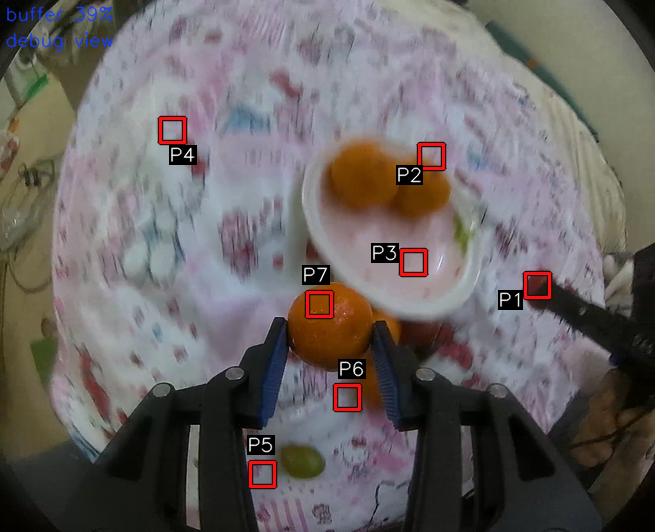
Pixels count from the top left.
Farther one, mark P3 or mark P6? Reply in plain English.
Probably mark P3.
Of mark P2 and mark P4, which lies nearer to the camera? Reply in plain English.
Mark P4 is closest.
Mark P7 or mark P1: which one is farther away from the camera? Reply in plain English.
Mark P1, by depth.
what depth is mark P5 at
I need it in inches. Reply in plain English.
About 5 inches from the camera.
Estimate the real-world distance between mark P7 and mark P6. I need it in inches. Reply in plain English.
Just about 5 inches.
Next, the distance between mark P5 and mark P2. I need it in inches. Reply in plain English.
The distance is about 15 inches.
